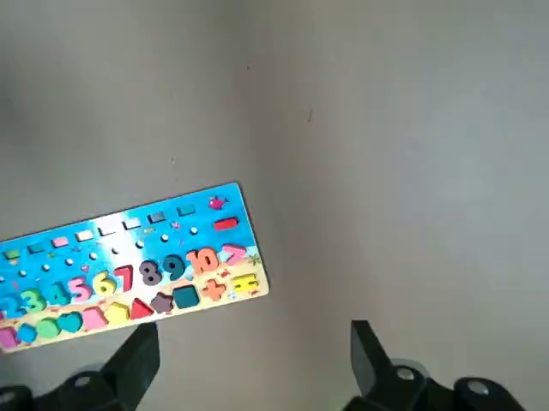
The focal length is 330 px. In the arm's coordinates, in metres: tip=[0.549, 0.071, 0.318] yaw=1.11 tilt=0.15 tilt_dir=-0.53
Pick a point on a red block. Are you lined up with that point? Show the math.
Red block: pixel (229, 223)
Where the gripper would land: (272, 185)
Offset right in the image ~ -0.062 m
Offset up in the image ~ -0.053 m
Image right, in the arm's axes = (cos(yaw), sin(yaw)) = (cos(1.11), sin(1.11)) = (0.445, 0.896)
Image up, in the arm's axes = (-sin(yaw), cos(yaw)) = (-0.896, 0.445)
Move = offset right * image right + offset up * image up = -0.062 * (0.445, 0.896) + (-0.053) * (-0.896, 0.445) = (0.020, -0.079) m
Goal = tip + move = (0.549, 0.071) + (0.020, -0.079) = (0.569, -0.008) m
Length of the move = sqrt(0.020**2 + (-0.079)**2) = 0.081 m
Lined up (within 0.02 m)? 0.081 >= 0.02, so no
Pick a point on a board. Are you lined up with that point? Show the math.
Board: pixel (176, 256)
Where the gripper would land: (272, 185)
Offset right in the image ~ -0.142 m
Offset up in the image ~ -0.104 m
Image right, in the arm's axes = (cos(yaw), sin(yaw)) = (cos(1.11), sin(1.11)) = (0.445, 0.896)
Image up, in the arm's axes = (-sin(yaw), cos(yaw)) = (-0.896, 0.445)
Move = offset right * image right + offset up * image up = -0.142 * (0.445, 0.896) + (-0.104) * (-0.896, 0.445) = (0.030, -0.174) m
Goal = tip + move = (0.549, 0.071) + (0.030, -0.174) = (0.579, -0.103) m
Length of the move = sqrt(0.030**2 + (-0.174)**2) = 0.177 m
Lined up (within 0.02 m)? 0.177 >= 0.02, so no
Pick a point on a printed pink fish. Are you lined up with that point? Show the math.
Printed pink fish: pixel (216, 205)
Where the gripper would land: (272, 185)
Offset right in the image ~ -0.079 m
Offset up in the image ~ -0.026 m
Image right, in the arm's axes = (cos(yaw), sin(yaw)) = (cos(1.11), sin(1.11)) = (0.445, 0.896)
Image up, in the arm's axes = (-sin(yaw), cos(yaw)) = (-0.896, 0.445)
Move = offset right * image right + offset up * image up = -0.079 * (0.445, 0.896) + (-0.026) * (-0.896, 0.445) = (-0.012, -0.082) m
Goal = tip + move = (0.549, 0.071) + (-0.012, -0.082) = (0.537, -0.011) m
Length of the move = sqrt((-0.012)**2 + (-0.082)**2) = 0.083 m
Lined up (within 0.02 m)? 0.083 >= 0.02, so no
